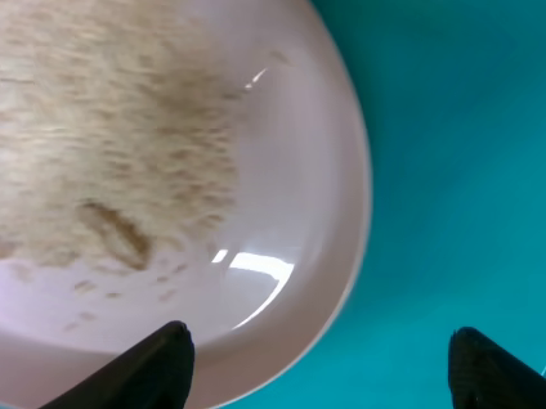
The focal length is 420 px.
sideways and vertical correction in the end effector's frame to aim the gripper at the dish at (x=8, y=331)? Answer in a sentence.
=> It's 12.3 centimetres to the left and 4.5 centimetres down in the gripper's frame.
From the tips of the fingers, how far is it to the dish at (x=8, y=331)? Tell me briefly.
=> roughly 14.0 centimetres
